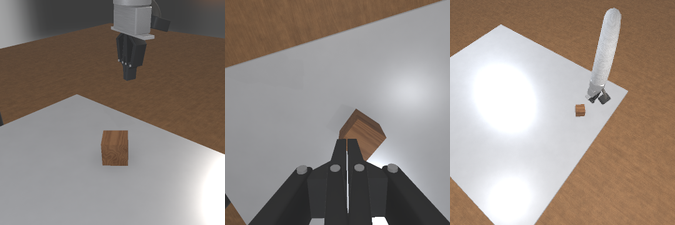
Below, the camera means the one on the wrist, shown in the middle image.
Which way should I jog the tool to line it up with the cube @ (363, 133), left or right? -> Right!
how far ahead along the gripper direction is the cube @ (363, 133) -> 114 mm.
